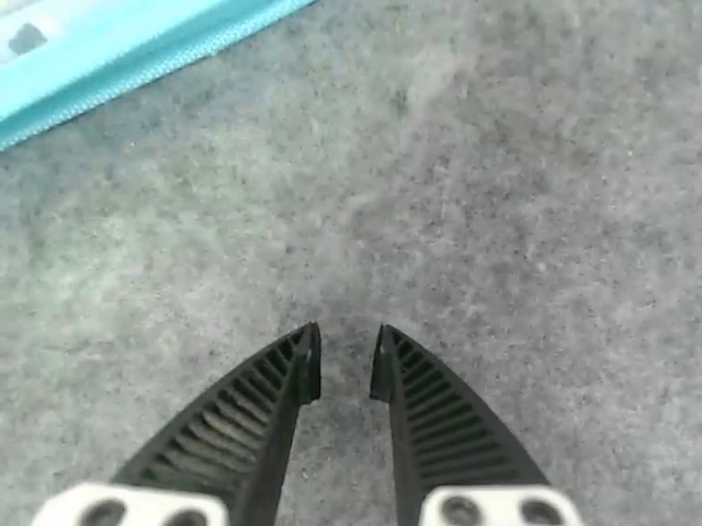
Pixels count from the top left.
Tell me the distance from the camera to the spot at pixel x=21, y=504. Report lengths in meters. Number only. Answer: 0.127
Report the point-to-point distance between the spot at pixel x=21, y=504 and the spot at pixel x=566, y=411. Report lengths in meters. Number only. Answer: 0.148
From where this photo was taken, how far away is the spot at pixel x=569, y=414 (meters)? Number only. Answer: 0.139
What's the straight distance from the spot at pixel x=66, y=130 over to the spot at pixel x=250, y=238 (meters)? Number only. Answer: 0.059
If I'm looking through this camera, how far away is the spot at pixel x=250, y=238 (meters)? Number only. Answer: 0.138
